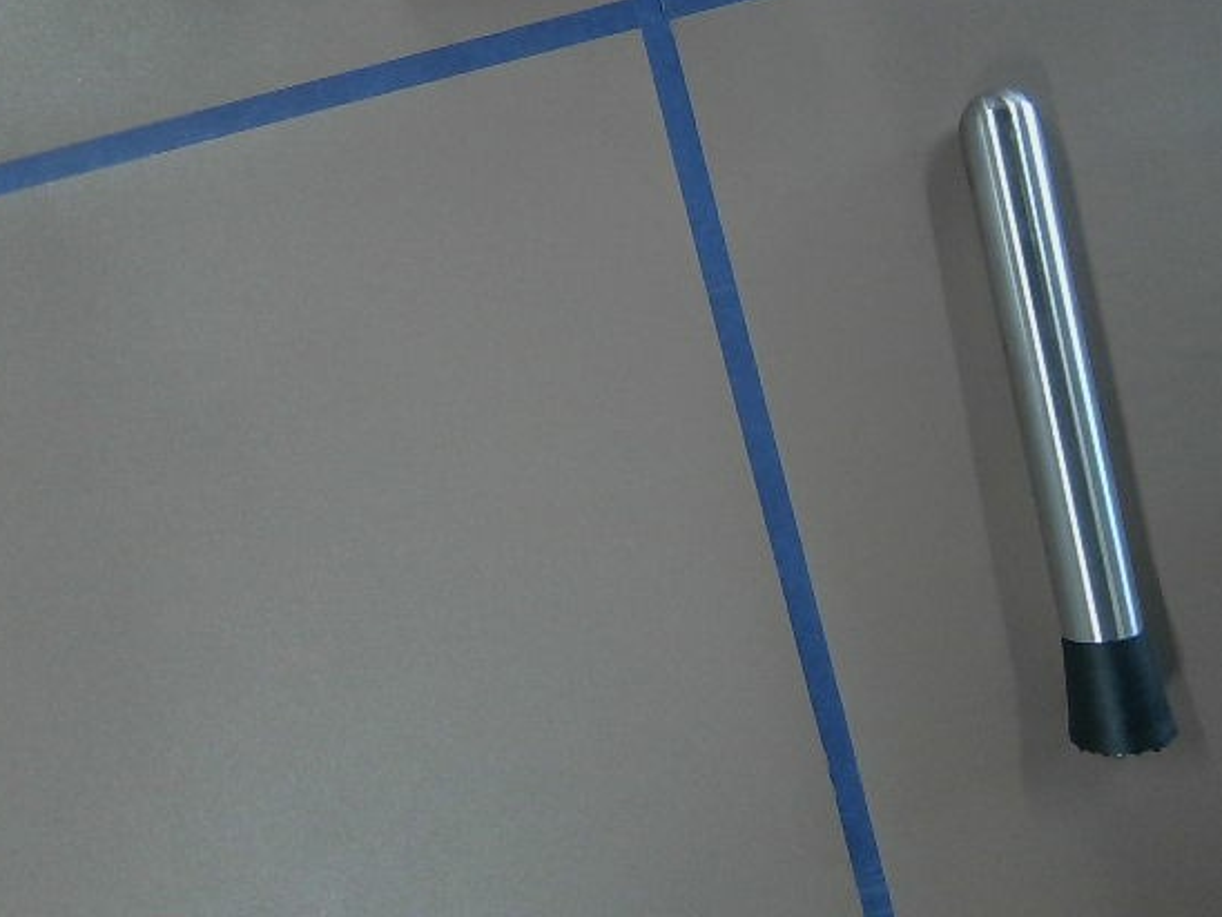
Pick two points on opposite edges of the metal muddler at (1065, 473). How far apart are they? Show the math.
True size ≈ 21.0 cm
Edge pixels: (983, 96), (1127, 752)
Size in pixels = √((1127 − 983)² + (752 − 96)²) = 672 px
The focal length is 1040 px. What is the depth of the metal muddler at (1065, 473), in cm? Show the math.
Depth = focal length × true size ÷ size in pixels = 1040 × 21.0 ÷ 672 = 32.5 cm
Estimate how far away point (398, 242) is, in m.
0.340
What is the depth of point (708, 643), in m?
0.345
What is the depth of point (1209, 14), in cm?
33.4
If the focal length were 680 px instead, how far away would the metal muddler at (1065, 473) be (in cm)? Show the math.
Depth = focal length × true size ÷ size in pixels = 680 × 21.0 ÷ 672 = 21.2 cm
